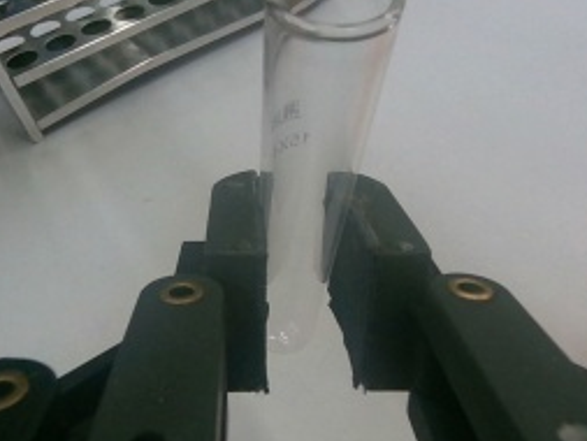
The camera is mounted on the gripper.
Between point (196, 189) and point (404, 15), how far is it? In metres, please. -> Approx. 0.202 m.
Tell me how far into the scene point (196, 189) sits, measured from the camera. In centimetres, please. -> Approx. 25.9 cm.
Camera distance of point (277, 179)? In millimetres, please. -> Approx. 79 mm.
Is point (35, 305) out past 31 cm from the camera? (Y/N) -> N.
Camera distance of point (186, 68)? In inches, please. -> Approx. 13.1 in.
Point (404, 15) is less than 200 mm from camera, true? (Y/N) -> N.
